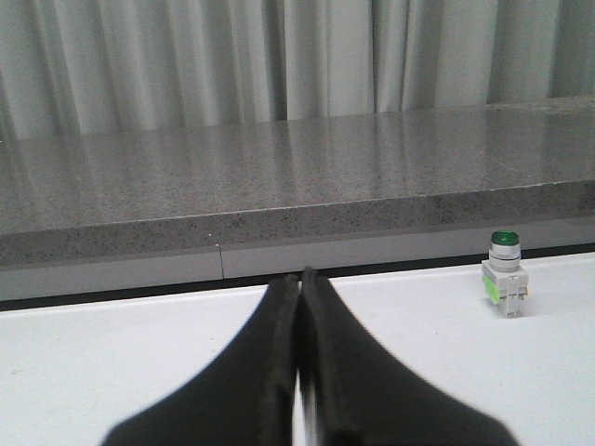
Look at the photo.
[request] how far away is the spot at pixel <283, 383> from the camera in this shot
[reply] Maybe 8 cm.
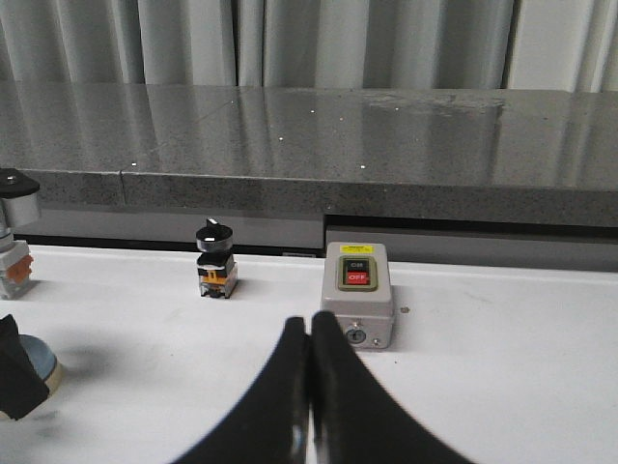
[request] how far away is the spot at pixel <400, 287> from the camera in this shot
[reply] Maybe 48 cm.
